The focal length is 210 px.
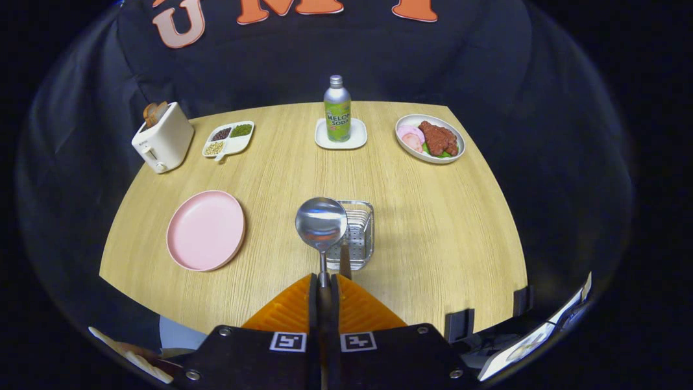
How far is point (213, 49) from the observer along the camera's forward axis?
19.25 inches

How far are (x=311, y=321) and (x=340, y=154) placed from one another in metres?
0.475

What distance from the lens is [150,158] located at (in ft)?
1.347

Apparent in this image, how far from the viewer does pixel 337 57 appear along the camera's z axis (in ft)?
1.934

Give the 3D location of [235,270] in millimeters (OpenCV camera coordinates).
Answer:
(-204, 165, 339)

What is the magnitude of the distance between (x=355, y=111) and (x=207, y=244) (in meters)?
0.601

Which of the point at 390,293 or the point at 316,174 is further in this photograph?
the point at 316,174

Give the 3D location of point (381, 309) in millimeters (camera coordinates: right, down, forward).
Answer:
(20, 68, 95)

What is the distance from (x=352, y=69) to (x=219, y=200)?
0.654 m

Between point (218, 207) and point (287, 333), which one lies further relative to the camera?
point (218, 207)

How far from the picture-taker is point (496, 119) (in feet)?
2.207

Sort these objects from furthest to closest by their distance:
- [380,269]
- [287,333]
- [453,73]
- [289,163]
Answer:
[453,73] → [289,163] → [380,269] → [287,333]

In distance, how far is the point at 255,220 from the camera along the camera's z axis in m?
0.407

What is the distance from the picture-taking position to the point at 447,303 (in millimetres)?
301

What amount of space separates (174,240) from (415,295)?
508 millimetres

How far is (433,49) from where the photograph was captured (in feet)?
1.730

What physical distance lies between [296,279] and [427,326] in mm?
310

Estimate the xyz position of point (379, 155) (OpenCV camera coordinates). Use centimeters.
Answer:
(8.4, -11.1, 51.5)

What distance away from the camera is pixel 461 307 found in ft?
0.960

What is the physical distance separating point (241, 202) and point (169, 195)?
256 mm

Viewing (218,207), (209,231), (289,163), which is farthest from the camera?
(289,163)

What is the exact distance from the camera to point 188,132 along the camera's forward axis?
55.2cm

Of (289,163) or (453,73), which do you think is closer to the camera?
(289,163)
